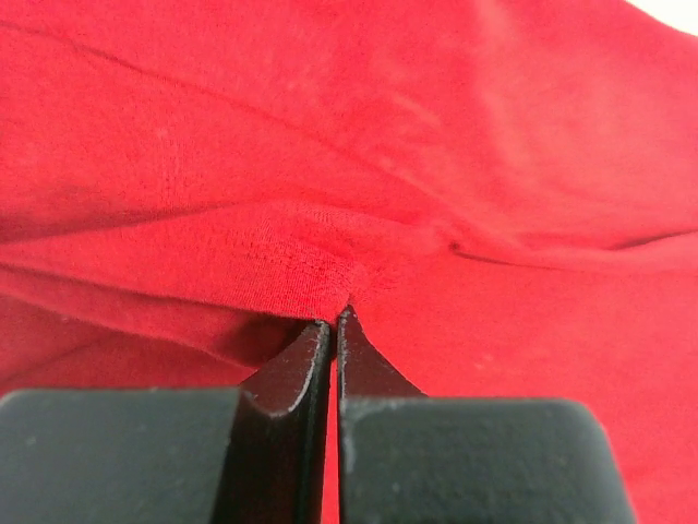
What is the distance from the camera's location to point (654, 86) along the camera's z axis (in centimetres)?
23.5

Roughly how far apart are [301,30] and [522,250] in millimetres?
139

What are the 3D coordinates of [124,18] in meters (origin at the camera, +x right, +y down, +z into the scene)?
(-0.082, -0.088, 0.150)

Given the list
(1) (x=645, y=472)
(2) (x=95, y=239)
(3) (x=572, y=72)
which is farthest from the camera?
(1) (x=645, y=472)

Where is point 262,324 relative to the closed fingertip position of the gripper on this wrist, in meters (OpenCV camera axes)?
(-0.028, -0.001, 0.017)

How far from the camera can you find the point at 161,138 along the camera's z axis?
0.156 metres

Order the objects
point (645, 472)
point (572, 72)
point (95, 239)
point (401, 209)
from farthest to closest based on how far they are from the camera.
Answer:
point (645, 472)
point (572, 72)
point (401, 209)
point (95, 239)

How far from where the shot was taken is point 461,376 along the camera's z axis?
0.204 m

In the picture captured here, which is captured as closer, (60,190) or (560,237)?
(60,190)

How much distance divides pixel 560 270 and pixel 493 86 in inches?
3.86

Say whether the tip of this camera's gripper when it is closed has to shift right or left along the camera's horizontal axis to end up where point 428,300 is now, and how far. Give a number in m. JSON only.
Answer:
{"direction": "right", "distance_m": 0.041}

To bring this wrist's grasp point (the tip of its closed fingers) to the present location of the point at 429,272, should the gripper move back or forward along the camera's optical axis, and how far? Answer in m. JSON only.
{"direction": "forward", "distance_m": 0.047}

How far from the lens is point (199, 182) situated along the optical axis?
16.1 centimetres

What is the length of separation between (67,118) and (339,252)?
108 mm

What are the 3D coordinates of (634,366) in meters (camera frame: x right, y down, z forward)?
(0.159, 0.058, 0.240)

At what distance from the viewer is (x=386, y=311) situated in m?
0.190

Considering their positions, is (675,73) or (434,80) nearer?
(434,80)

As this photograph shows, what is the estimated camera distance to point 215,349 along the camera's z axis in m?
0.162

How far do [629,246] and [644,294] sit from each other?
1.23 inches

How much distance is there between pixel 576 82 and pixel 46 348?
0.866 feet

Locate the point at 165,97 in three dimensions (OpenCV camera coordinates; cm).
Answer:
(-7.1, -6.2, 15.6)

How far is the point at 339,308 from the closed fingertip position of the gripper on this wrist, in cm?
1.7

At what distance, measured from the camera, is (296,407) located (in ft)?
0.219

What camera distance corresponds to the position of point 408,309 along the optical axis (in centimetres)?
19.3

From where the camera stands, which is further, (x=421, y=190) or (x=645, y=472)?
(x=645, y=472)

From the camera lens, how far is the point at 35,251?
0.456 feet

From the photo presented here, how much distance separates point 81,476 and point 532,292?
0.215 metres
